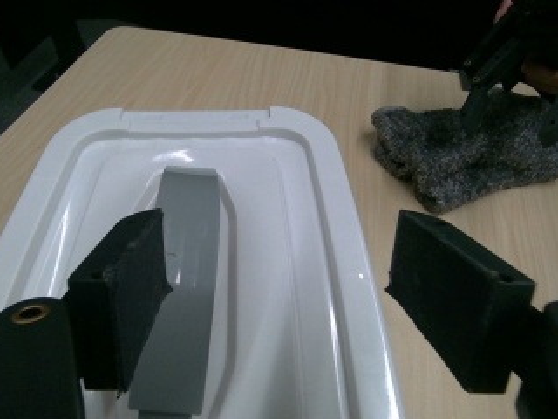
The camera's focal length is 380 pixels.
[request] When you look at this picture and think about how far things are from the camera, which would you say is nearer, pixel 241,100 or pixel 300,205?
[reply] pixel 300,205
[request] Tell me how far into the scene pixel 515,290 sits, measured from the camera.
[reply] 7.0 cm
[request] Looking at this photo, what's the depth of the lid @ 295,227?
[reply] 18.7 cm
[request] So which is further, pixel 244,288 or pixel 11,82?
[reply] pixel 11,82
[request] How far are the lid @ 295,227 and pixel 23,234 from each other?
[reply] 13.0 cm
